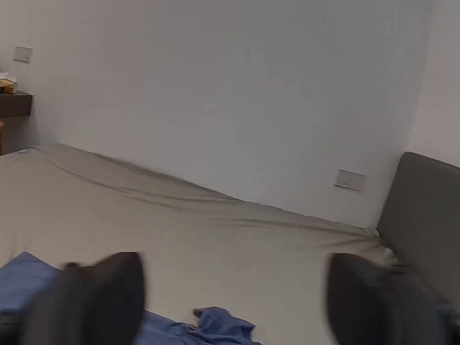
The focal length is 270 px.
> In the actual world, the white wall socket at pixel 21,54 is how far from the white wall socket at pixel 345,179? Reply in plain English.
My estimate is 2207 mm.
